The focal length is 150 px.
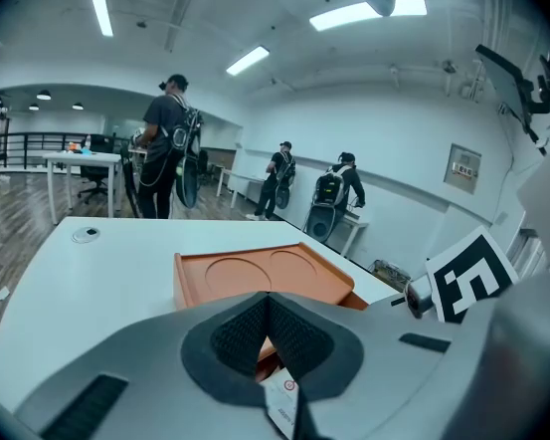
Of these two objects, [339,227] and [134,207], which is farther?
[339,227]

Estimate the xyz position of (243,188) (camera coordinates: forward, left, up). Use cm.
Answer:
(415.4, 89.9, 89.4)

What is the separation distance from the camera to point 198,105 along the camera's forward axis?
292.6 cm

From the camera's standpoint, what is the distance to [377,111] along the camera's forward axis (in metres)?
1.821

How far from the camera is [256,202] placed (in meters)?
3.821

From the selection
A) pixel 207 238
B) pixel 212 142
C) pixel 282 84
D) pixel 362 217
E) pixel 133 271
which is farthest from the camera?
pixel 212 142

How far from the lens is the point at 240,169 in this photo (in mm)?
4349

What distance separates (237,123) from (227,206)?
100.77 inches

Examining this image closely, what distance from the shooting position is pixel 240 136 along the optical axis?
4245mm

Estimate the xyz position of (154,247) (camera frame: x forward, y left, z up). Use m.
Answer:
(0.251, 0.244, -0.056)

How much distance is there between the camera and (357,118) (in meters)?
2.059

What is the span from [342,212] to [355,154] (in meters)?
1.117

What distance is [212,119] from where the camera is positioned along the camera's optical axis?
13.589 feet

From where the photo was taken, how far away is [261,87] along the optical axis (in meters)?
3.090

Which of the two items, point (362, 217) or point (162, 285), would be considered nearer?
point (162, 285)

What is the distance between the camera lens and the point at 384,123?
1.783 m

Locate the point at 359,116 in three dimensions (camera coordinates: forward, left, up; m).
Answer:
(2.031, -1.413, 1.690)

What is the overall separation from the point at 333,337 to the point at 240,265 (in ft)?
0.541

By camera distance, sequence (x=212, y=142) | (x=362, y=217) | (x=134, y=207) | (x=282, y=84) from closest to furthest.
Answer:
(x=134, y=207)
(x=362, y=217)
(x=282, y=84)
(x=212, y=142)

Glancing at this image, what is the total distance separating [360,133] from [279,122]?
1954 mm

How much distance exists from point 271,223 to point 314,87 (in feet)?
11.542

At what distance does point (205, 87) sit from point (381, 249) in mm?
5014

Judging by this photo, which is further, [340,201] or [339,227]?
[339,227]
